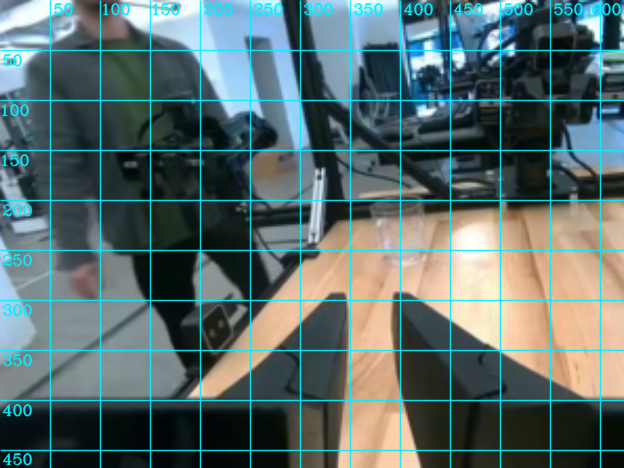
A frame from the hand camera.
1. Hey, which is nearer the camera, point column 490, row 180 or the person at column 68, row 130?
point column 490, row 180
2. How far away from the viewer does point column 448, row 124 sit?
1.243 m
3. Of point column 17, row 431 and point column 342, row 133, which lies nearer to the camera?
point column 17, row 431
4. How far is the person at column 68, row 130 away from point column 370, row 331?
0.890 m
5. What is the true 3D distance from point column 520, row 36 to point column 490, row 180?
0.312 m
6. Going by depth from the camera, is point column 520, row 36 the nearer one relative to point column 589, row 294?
no
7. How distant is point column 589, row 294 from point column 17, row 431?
0.492 m
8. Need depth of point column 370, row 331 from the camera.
0.445 m
